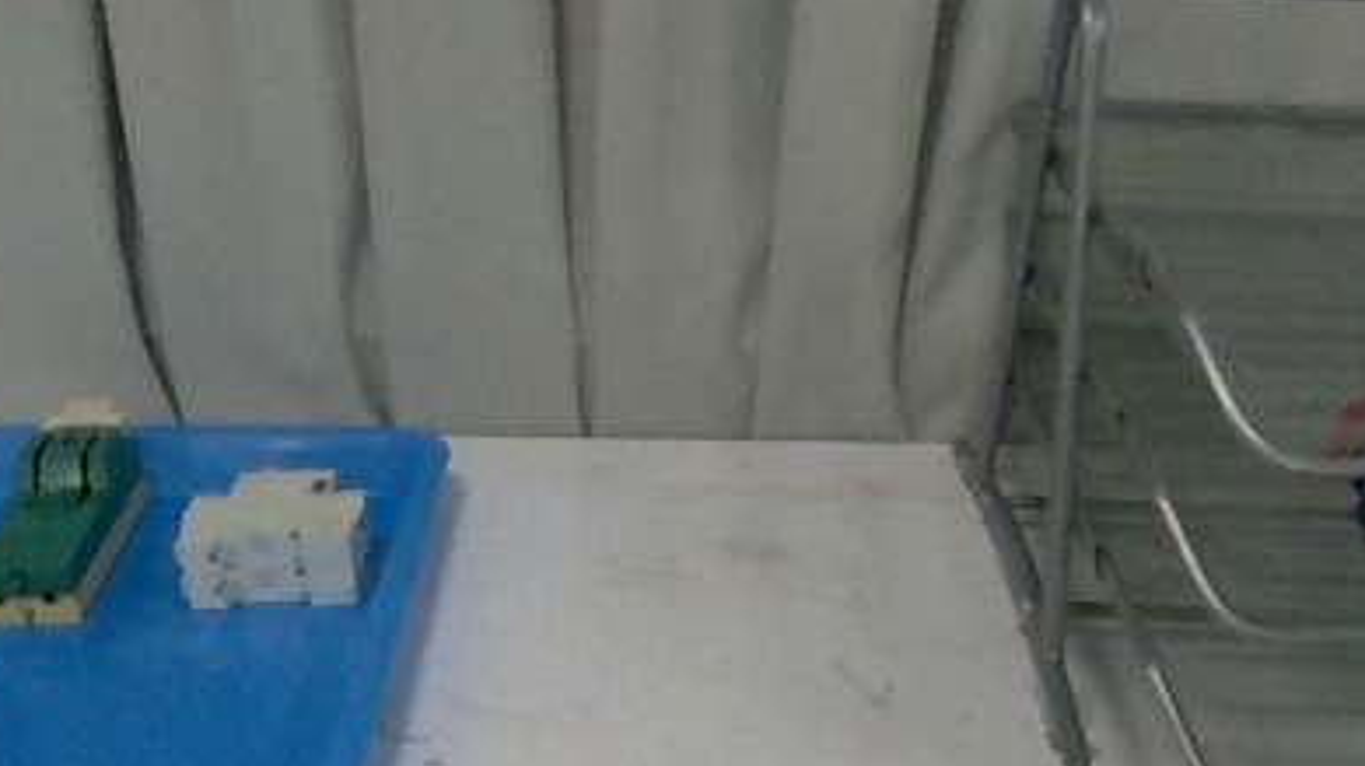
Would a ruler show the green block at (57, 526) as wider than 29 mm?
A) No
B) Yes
B)
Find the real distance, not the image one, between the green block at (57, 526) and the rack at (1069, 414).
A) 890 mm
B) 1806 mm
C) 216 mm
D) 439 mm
D)
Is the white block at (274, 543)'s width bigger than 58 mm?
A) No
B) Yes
B)
